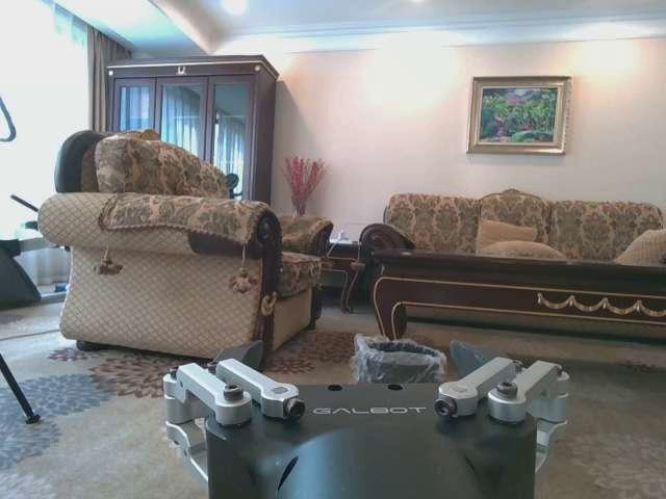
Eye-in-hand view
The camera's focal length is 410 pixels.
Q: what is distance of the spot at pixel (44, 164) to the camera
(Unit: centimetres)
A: 336.9
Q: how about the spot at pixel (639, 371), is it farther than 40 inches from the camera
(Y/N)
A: Y
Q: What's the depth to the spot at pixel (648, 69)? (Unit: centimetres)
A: 324.6
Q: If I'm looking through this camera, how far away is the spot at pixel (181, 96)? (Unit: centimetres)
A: 365.4
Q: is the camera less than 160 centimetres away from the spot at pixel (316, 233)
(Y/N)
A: N
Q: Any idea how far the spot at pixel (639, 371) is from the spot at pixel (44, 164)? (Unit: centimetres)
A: 430.3
